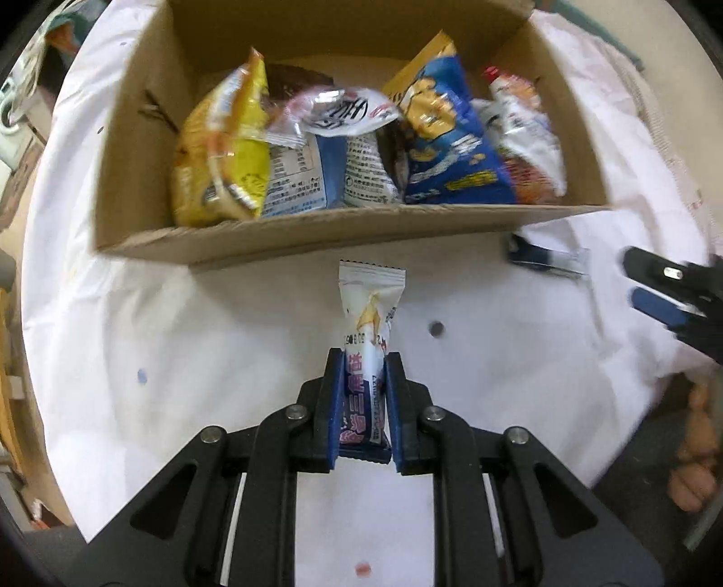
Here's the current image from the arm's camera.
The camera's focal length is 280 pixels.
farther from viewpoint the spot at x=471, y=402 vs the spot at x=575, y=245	The spot at x=575, y=245
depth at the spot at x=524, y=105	12.4 centimetres
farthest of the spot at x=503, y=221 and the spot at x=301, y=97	The spot at x=503, y=221
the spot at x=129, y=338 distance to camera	14.0 centimetres
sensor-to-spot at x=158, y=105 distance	11.2 centimetres
